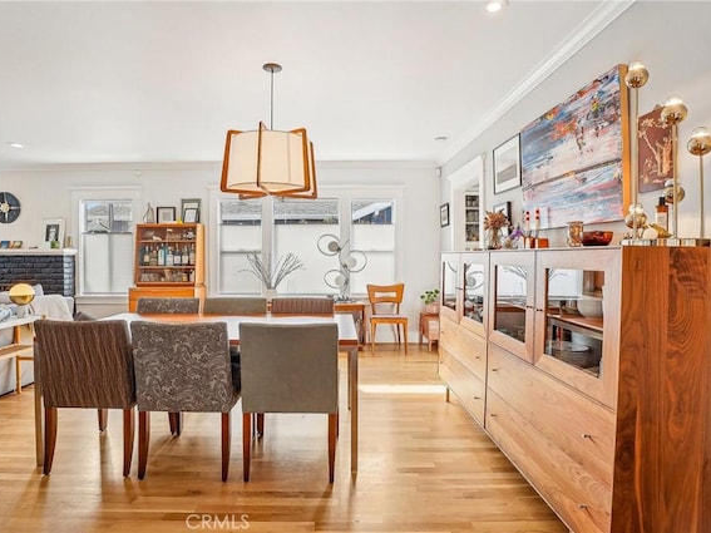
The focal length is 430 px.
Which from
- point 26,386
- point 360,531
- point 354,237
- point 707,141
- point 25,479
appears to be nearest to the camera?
point 707,141

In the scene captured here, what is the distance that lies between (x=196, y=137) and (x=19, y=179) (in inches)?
132

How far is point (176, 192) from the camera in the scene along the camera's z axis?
5987 mm

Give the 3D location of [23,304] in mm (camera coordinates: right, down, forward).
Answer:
(-2600, 294, 3315)

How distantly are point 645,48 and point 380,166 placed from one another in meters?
4.03

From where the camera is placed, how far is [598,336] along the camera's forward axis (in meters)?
1.62

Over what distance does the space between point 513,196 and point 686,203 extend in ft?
5.79

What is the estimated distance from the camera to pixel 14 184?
19.8 feet

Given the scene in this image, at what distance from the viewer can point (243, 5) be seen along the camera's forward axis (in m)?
2.21

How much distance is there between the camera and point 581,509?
1664 millimetres

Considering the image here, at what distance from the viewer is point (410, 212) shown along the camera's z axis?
6011 mm

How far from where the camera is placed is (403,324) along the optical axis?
5.44 metres

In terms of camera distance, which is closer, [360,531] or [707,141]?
[707,141]

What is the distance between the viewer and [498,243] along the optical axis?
311 centimetres

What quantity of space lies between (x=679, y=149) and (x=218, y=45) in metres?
2.46

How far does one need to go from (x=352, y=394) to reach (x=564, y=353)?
1127 millimetres

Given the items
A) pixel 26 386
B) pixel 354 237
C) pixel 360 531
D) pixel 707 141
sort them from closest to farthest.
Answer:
pixel 707 141 → pixel 360 531 → pixel 26 386 → pixel 354 237

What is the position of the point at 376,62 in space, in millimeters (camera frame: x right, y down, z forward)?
(137, -1338, 2847)

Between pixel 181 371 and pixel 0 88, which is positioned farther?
pixel 0 88

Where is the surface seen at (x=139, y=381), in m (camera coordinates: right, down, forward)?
(-1.13, 0.61, 2.24)

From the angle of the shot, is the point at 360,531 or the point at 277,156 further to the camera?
the point at 277,156

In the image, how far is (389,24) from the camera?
7.89 ft

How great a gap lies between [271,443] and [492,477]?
4.44ft
